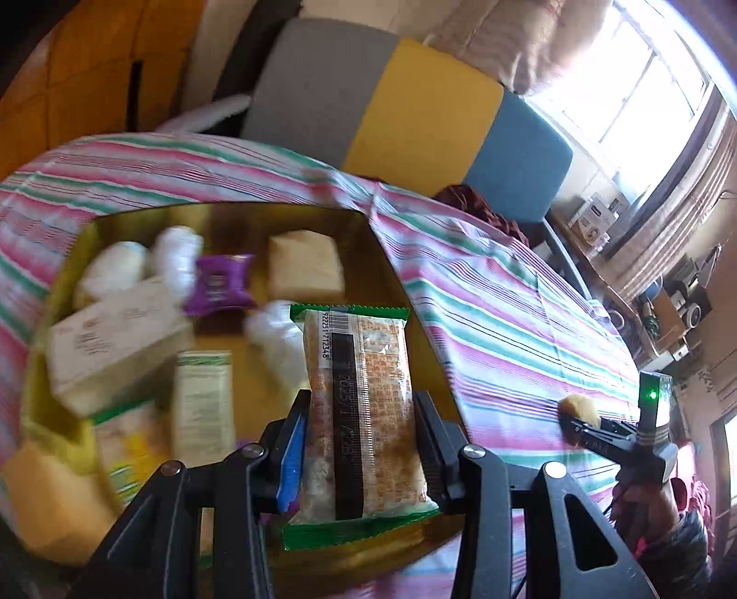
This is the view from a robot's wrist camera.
Operator: Determine the additional camera distance of the spot at (415, 96) over the spot at (186, 453). In meters, please.
Robot: 0.536
Operator: How far from the camera would you say the spot at (330, 453) is, in meters?
Robot: 0.091
Operator: In terms of distance from the camera, does the spot at (595, 365) exceed the spot at (384, 121)? Reply YES or NO.
Robot: NO
Operator: Depth of the spot at (163, 266) from the viewer, in meters?
Robot: 0.170
Operator: How far does the spot at (248, 211) lie from the point of view of this shot, in meters?
Robot: 0.223
Operator: Estimate how far the spot at (384, 121) lies from the spot at (163, 266) in the physical scene. In meters, please.
Robot: 0.810
